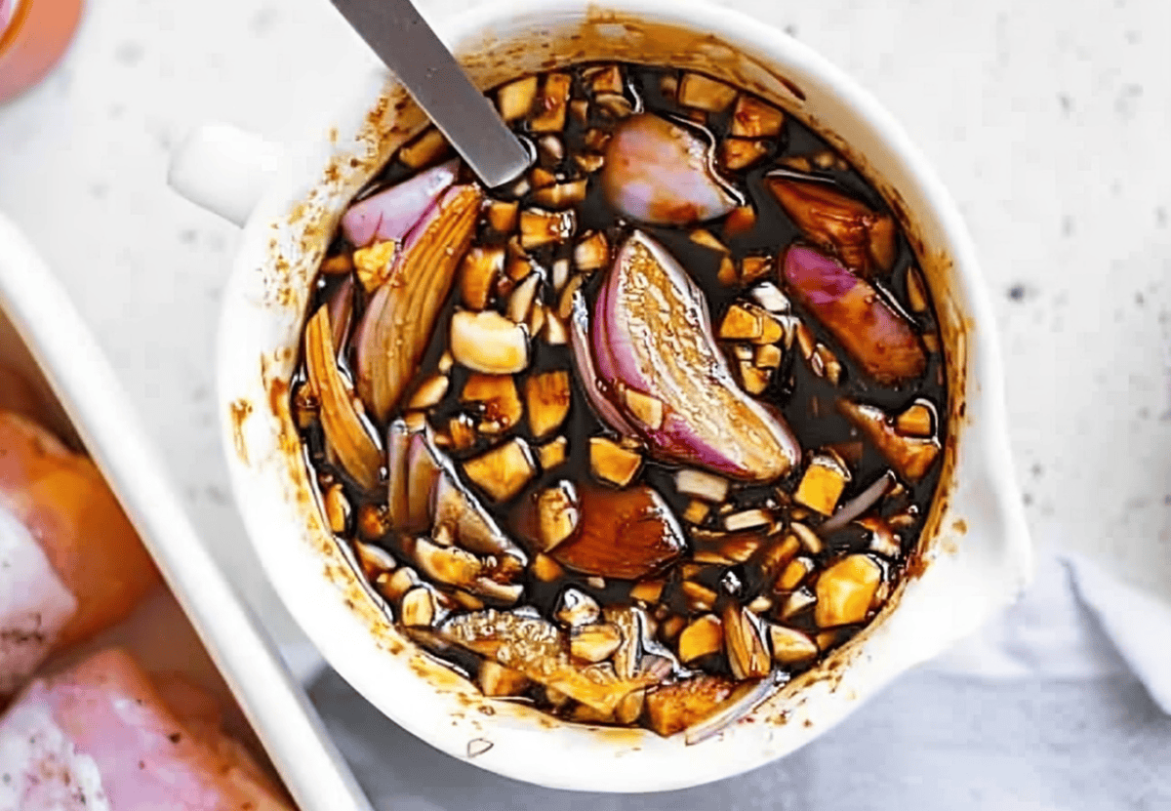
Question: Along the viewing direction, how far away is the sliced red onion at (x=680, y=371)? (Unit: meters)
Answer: Approximately 0.472 meters.

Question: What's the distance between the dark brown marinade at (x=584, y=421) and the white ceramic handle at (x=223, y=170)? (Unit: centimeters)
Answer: Approximately 7.3 centimeters.

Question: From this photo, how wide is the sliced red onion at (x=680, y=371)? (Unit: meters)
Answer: Approximately 0.021 meters.

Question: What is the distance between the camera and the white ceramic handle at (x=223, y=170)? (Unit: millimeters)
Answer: Approximately 449 millimeters.

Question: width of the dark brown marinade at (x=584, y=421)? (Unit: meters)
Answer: Approximately 0.104 meters.

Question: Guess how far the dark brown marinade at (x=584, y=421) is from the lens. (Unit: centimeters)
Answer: Approximately 47.8 centimeters.

